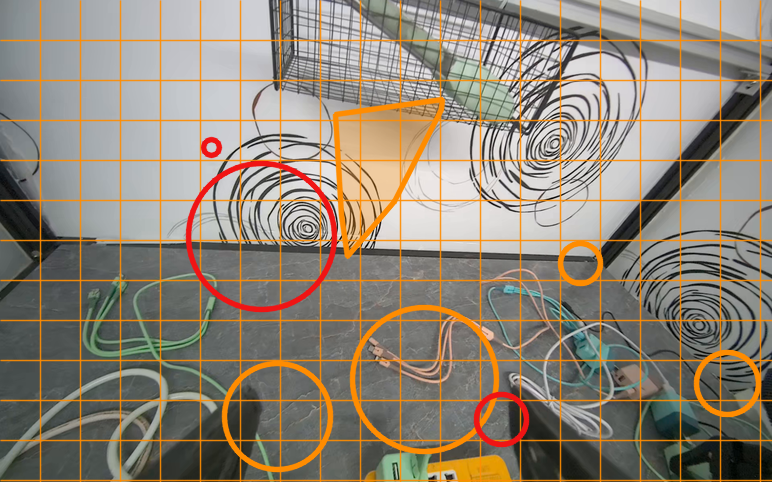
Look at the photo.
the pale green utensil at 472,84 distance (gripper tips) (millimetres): 263
